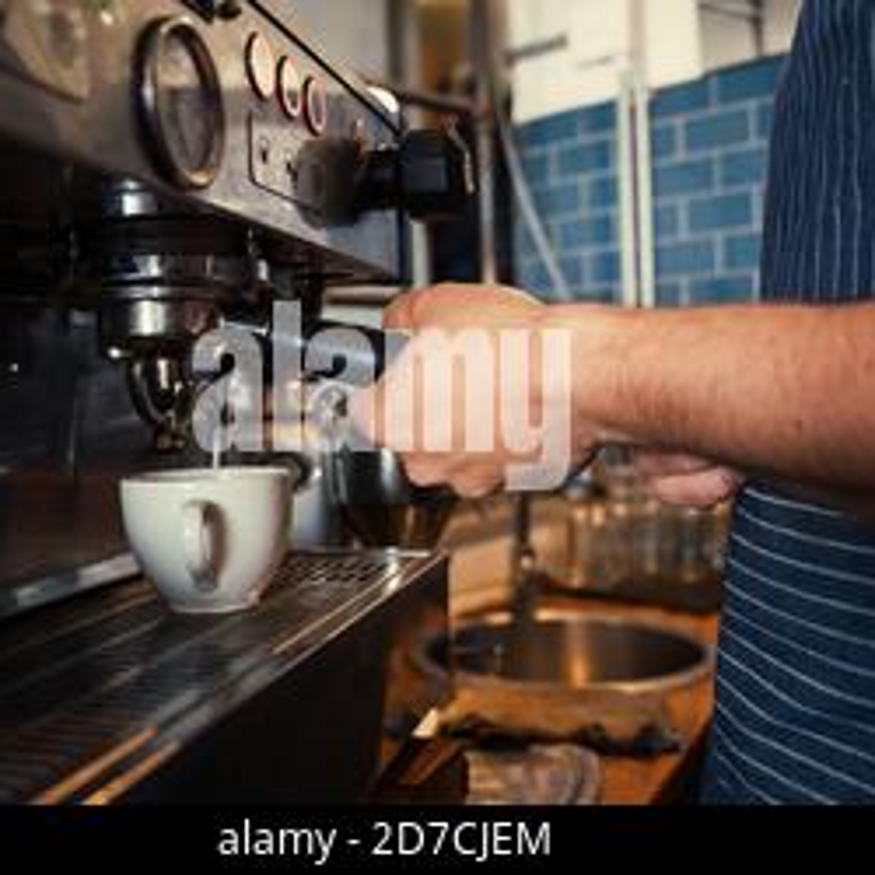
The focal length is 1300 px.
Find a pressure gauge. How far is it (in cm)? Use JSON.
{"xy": [183, 103], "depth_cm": 55.9}
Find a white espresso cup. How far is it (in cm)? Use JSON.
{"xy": [208, 533], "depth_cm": 74.2}
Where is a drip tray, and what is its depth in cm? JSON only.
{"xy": [99, 701], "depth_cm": 62.0}
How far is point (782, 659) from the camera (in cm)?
74.3
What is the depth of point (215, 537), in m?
0.752
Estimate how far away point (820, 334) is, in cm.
50.5
